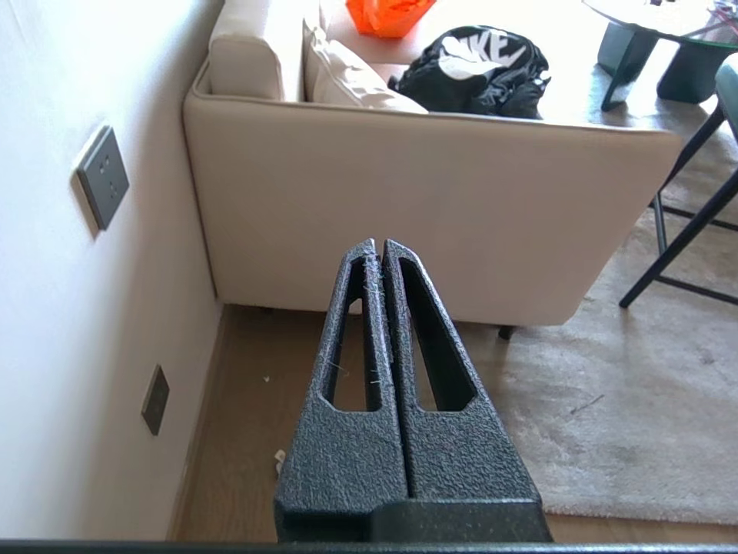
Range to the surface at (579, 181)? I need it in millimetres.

It's 906 mm away.

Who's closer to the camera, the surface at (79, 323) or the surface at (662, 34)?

The surface at (79, 323) is nearer the lens.

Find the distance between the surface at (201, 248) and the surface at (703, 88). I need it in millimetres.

~2464 mm

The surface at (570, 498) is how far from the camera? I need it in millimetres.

1108 mm from the camera.

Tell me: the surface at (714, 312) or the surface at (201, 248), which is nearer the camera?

The surface at (201, 248) is nearer.

